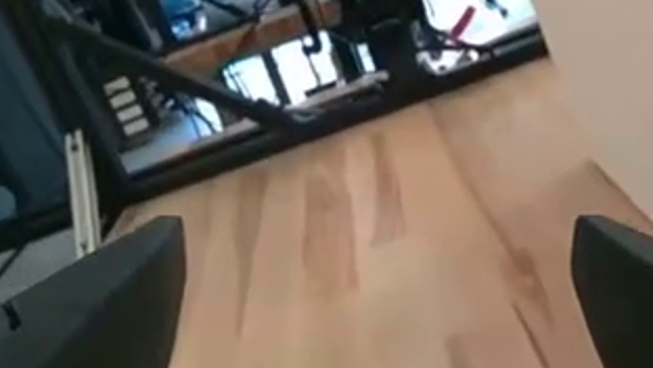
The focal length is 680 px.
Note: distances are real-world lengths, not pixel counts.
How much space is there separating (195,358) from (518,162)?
29.9cm

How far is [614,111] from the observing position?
382mm

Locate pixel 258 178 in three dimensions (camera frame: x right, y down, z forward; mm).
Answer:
(-76, -7, 767)

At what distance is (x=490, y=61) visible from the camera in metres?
0.765

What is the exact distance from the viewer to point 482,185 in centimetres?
55.0

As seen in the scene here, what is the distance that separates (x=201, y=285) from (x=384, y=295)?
0.614 feet

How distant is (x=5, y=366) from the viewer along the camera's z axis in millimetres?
62

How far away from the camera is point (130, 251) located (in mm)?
91

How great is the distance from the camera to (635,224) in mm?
420

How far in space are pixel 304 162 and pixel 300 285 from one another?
26.1 cm

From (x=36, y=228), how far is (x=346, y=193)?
0.433 m

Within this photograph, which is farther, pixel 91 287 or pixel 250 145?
pixel 250 145

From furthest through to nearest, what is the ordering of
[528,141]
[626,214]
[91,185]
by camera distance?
[91,185]
[528,141]
[626,214]

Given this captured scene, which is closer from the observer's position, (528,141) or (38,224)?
(528,141)

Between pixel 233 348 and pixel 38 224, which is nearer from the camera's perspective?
pixel 233 348

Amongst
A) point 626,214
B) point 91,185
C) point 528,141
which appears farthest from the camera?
point 91,185

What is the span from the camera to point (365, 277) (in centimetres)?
49.3

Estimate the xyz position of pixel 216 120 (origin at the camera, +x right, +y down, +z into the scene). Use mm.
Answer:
(-136, -80, 844)

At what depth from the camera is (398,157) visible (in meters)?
0.671

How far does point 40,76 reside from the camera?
713 millimetres

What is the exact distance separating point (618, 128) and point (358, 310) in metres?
0.199

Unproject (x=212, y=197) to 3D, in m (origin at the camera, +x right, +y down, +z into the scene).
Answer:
(-0.128, 0.014, 0.767)

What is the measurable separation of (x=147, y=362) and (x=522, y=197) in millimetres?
452
